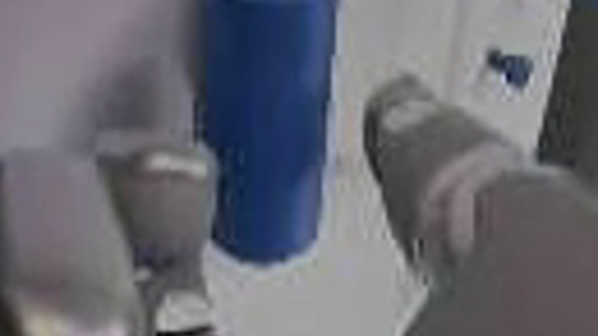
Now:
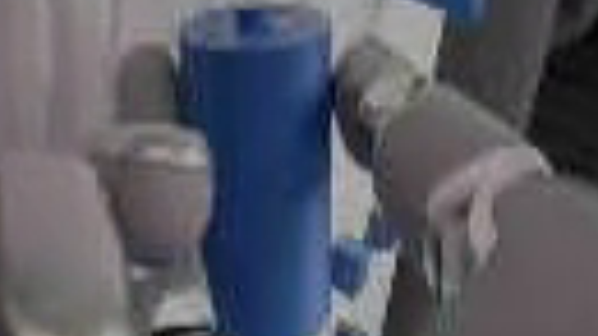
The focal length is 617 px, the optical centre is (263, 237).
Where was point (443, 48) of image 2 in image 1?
[568, 33]
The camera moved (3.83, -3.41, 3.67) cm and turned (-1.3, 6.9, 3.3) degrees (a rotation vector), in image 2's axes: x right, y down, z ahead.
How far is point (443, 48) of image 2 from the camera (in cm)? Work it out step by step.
Same point in image 1: (568, 33)
Lens distortion: too large to triangulate
Depth ≈ 35.1 cm
